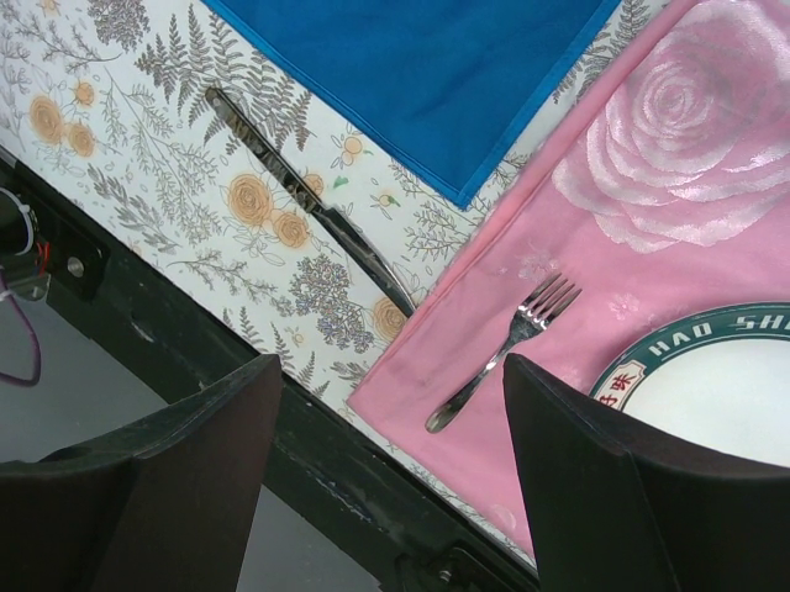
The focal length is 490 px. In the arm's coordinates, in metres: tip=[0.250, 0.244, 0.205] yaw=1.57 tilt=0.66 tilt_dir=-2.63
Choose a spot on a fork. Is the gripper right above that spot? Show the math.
Fork: at (552, 296)
Going straight down, the gripper lands at: (493, 252)
Gap right in the picture ~ 0.037 m
Gap up in the picture ~ -0.029 m
Picture right, in the arm's axes = (cos(yaw), sin(yaw)) = (cos(1.57), sin(1.57)) = (0.001, 1.000)
Picture up, in the arm's axes = (-sin(yaw), cos(yaw)) = (-1.000, 0.001)
Move = gap right * picture right + gap up * picture up = 0.037 * (0.001, 1.000) + (-0.029) * (-1.000, 0.001) = (0.029, 0.037) m
New position = tip + move = (0.250, 0.244) + (0.029, 0.037) = (0.279, 0.281) m
Length of the move = sqrt(0.029**2 + 0.037**2) = 0.047 m
Lined up (within 0.02 m)? 0.047 >= 0.02, so no
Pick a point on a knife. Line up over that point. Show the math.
Knife: at (333, 221)
Going straight down, the gripper lands at: (493, 252)
Gap right in the picture ~ -0.117 m
Gap up in the picture ~ 0.012 m
Picture right, in the arm's axes = (cos(yaw), sin(yaw)) = (cos(1.57), sin(1.57)) = (0.001, 1.000)
Picture up, in the arm's axes = (-sin(yaw), cos(yaw)) = (-1.000, 0.001)
Move = gap right * picture right + gap up * picture up = -0.117 * (0.001, 1.000) + 0.012 * (-1.000, 0.001) = (-0.012, -0.117) m
New position = tip + move = (0.250, 0.244) + (-0.012, -0.117) = (0.238, 0.127) m
Length of the move = sqrt((-0.012)**2 + (-0.117)**2) = 0.118 m
Already lined up (within 0.02 m)? 0.118 >= 0.02, so no
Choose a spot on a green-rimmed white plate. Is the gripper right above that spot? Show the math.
Green-rimmed white plate: at (706, 379)
Going straight down, the gripper lands at: (493, 252)
Gap right in the picture ~ 0.132 m
Gap up in the picture ~ -0.071 m
Picture right, in the arm's axes = (cos(yaw), sin(yaw)) = (cos(1.57), sin(1.57)) = (0.001, 1.000)
Picture up, in the arm's axes = (-sin(yaw), cos(yaw)) = (-1.000, 0.001)
Move = gap right * picture right + gap up * picture up = 0.132 * (0.001, 1.000) + (-0.071) * (-1.000, 0.001) = (0.071, 0.132) m
New position = tip + move = (0.250, 0.244) + (0.071, 0.132) = (0.321, 0.376) m
Length of the move = sqrt(0.071**2 + 0.132**2) = 0.150 m
Lined up (within 0.02 m)? 0.150 >= 0.02, so no
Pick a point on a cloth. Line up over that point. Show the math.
Cloth: at (442, 80)
Going straight down, the gripper lands at: (493, 252)
Gap right in the picture ~ -0.038 m
Gap up in the picture ~ 0.102 m
Picture right, in the arm's axes = (cos(yaw), sin(yaw)) = (cos(1.57), sin(1.57)) = (0.001, 1.000)
Picture up, in the arm's axes = (-sin(yaw), cos(yaw)) = (-1.000, 0.001)
Move = gap right * picture right + gap up * picture up = -0.038 * (0.001, 1.000) + 0.102 * (-1.000, 0.001) = (-0.102, -0.038) m
New position = tip + move = (0.250, 0.244) + (-0.102, -0.038) = (0.148, 0.206) m
Length of the move = sqrt((-0.102)**2 + (-0.038)**2) = 0.109 m
Already lined up (within 0.02 m)? 0.109 >= 0.02, so no
